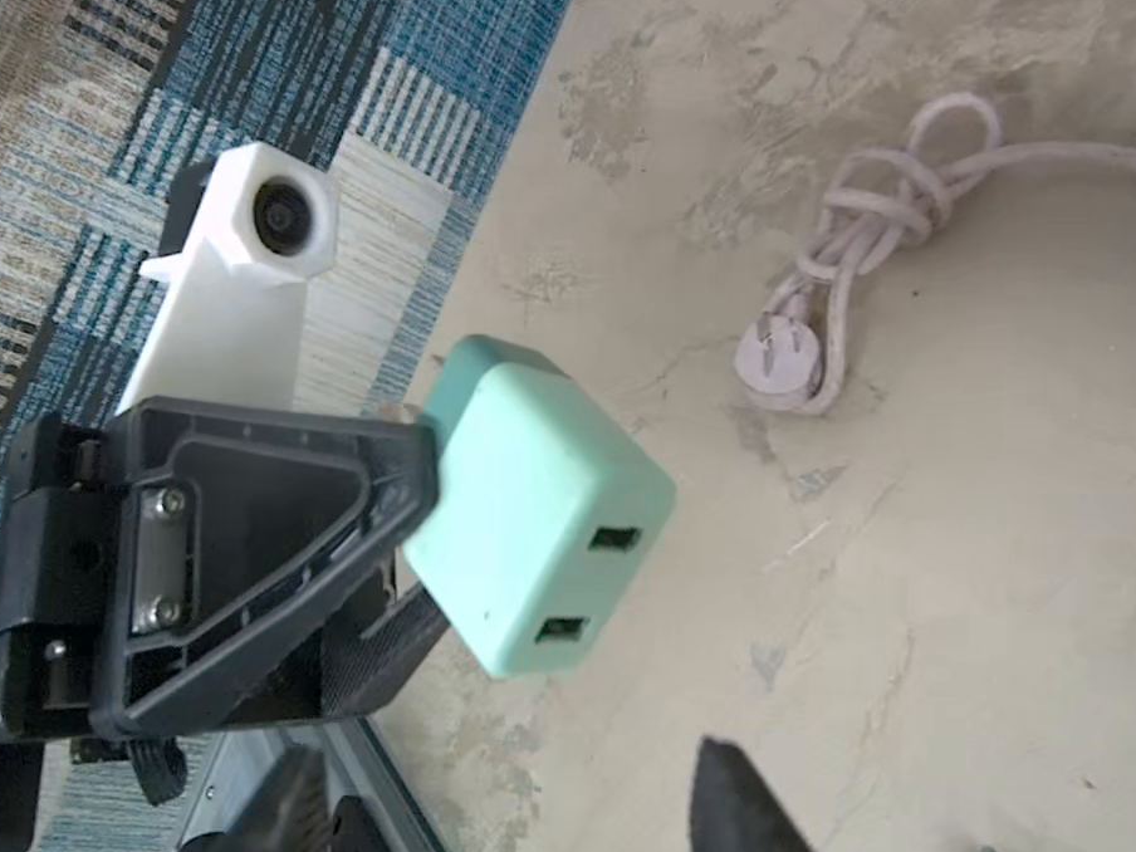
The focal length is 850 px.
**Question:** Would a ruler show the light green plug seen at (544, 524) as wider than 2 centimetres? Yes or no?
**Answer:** yes

